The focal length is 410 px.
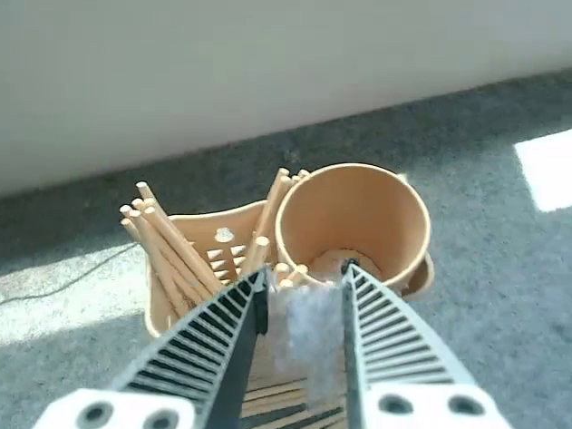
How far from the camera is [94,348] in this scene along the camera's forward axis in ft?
1.155

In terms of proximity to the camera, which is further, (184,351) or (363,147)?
(363,147)

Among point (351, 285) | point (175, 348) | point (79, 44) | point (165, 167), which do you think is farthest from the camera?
point (165, 167)

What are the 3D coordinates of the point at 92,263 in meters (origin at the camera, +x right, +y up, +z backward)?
(-0.187, -0.047, -0.396)

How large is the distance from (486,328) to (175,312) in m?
0.266

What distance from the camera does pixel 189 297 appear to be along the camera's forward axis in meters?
0.236

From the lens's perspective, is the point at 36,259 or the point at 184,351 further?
the point at 36,259

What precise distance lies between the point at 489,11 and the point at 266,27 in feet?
0.808

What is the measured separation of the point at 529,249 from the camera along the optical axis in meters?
0.392

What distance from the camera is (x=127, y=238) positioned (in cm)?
41.0

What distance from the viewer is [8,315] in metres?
0.369

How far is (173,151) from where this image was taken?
47.3 cm

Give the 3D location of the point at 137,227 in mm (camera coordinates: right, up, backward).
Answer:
(-76, -6, -209)

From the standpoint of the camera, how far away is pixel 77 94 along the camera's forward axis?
0.382 metres

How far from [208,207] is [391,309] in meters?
0.343

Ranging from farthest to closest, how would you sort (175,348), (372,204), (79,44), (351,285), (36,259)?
(36,259) > (79,44) > (372,204) > (351,285) > (175,348)

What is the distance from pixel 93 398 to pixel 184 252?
0.150m

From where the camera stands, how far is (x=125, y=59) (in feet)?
1.204

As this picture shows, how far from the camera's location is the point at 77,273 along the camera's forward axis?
1.281ft

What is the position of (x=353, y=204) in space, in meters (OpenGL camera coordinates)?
(0.040, 0.006, -0.242)

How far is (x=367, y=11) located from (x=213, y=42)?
0.151 m

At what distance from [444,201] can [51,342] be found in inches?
15.55

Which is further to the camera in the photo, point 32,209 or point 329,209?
point 32,209
